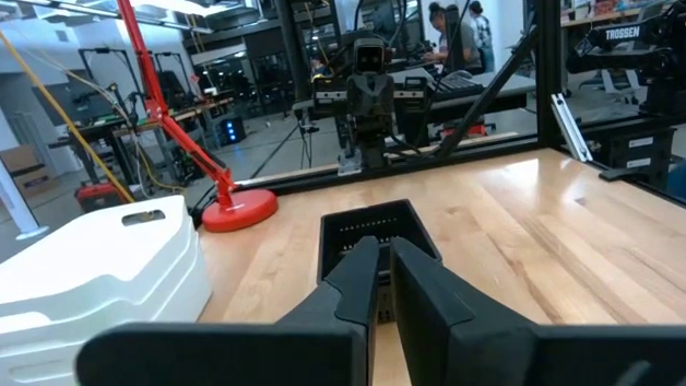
Figure out the depth difference between point (144, 188) and the closer point (126, 262)
Use m. Tell me briefly. Along the optical axis, point (144, 188) is offset behind point (126, 262) by 3.307 m.
Camera-to-point (381, 290) range? Use m. Tell me briefly. Point (381, 290) sits 0.319 m from the camera.
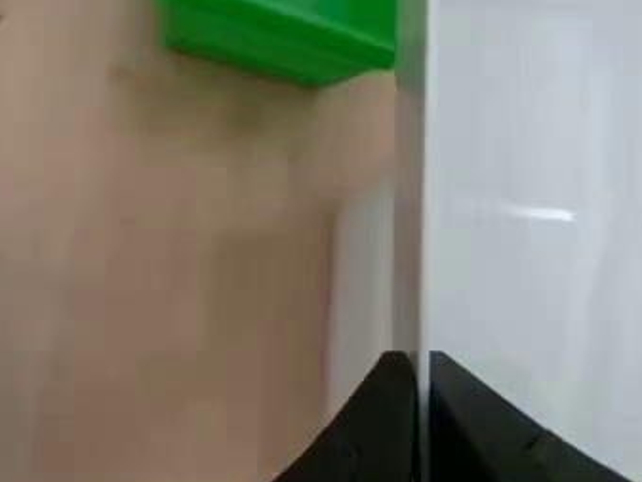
Figure out the depth difference between point (385, 109) and the closer point (599, 292)
Use m. Tell me briefly. Along the optical axis, point (385, 109) is offset behind point (599, 292) by 0.178 m.
Camera-to-point (498, 271) range? Use m. Tell me briefly. Point (498, 271) sits 0.152 m from the camera.
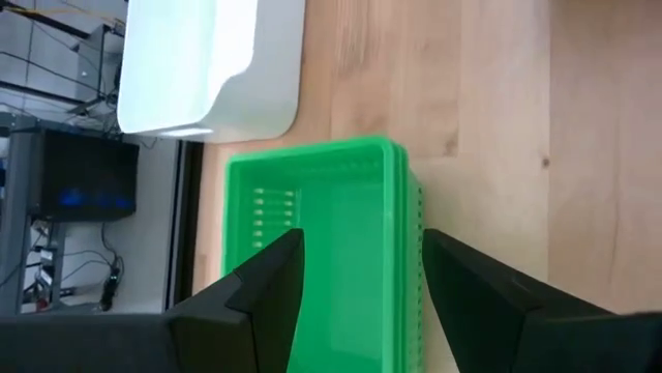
Figure out the depth difference between point (134, 99) and the closer point (623, 274)
Use m. Tell me briefly. Along the optical axis, point (134, 99) is offset behind point (623, 274) by 0.121 m.
Camera-to-point (380, 65) range? Use m. Tell me briefly. Point (380, 65) sits 0.238 m from the camera.
